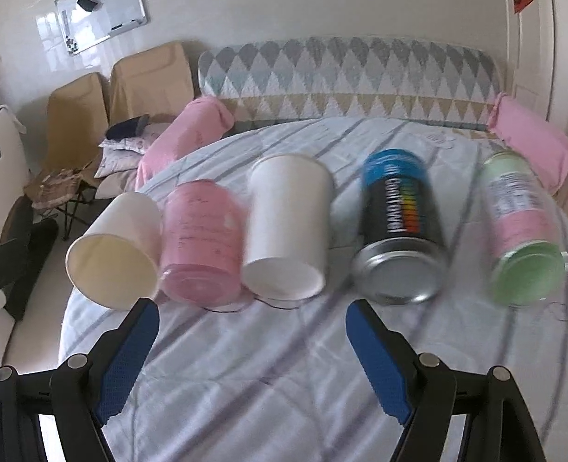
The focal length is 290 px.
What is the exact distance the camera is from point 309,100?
1.161 meters

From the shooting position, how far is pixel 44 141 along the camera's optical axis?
4.770 feet

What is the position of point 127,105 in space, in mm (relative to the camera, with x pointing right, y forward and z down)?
(-828, 1266, -684)

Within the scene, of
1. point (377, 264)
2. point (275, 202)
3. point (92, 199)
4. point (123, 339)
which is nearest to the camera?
point (123, 339)

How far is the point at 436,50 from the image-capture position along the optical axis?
3.405 ft

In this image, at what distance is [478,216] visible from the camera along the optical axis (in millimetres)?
227

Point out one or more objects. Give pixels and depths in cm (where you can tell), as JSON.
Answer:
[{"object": "black-and-blue can", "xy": [399, 236], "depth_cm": 14.6}, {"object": "round bench", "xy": [302, 398], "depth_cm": 13.7}, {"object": "green-lidded bottle", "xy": [522, 231]}, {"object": "pink cup", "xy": [202, 248], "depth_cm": 16.5}]

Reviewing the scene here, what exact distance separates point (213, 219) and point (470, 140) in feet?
1.244

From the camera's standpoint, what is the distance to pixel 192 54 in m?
1.201

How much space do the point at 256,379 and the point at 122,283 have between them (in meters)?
0.119

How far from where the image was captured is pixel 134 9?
0.989 metres

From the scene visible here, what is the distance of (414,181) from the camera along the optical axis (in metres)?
0.180

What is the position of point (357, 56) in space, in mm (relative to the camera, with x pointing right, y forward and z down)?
(347, 1070, -765)

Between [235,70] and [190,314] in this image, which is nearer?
[190,314]

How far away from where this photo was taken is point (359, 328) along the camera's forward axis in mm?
101

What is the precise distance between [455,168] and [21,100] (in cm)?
242.6

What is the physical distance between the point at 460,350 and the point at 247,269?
0.145 metres

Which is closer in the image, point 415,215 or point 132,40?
point 415,215
